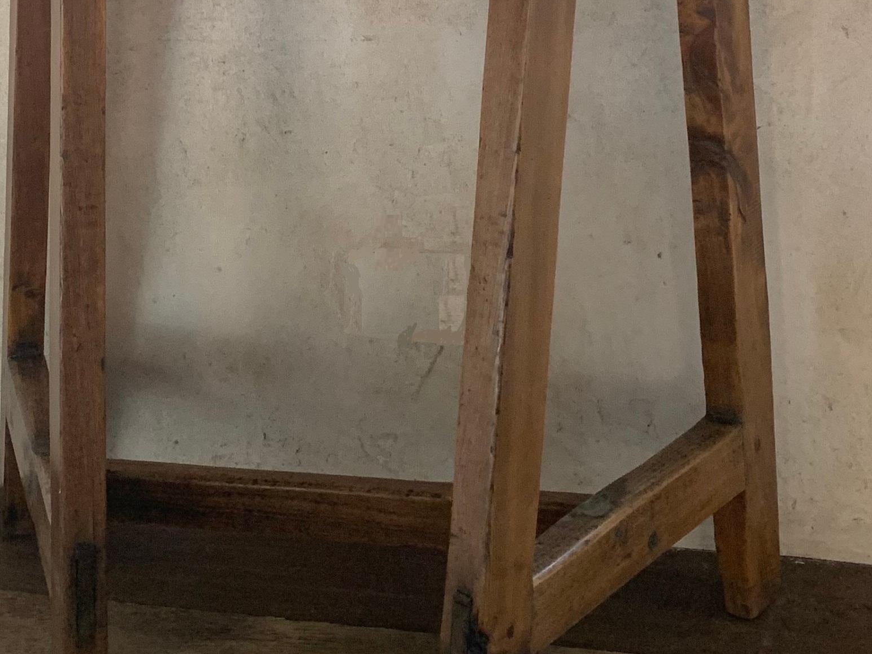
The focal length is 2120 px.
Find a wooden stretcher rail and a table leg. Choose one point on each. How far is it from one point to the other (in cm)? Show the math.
Wooden stretcher rail: at (237, 486), depth ≈ 189.7 cm
Table leg: at (503, 360), depth ≈ 152.9 cm
Offset across the image ≈ 25.6 cm
Depth offset = 189.7 − 152.9 = 36.8 cm
Distance = √(offset across the image² + depth offset²) = √(25.6² + 36.8²) = 44.8 cm
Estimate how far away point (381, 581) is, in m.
1.99
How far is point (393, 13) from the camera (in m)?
1.96
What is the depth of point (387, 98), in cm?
198.3
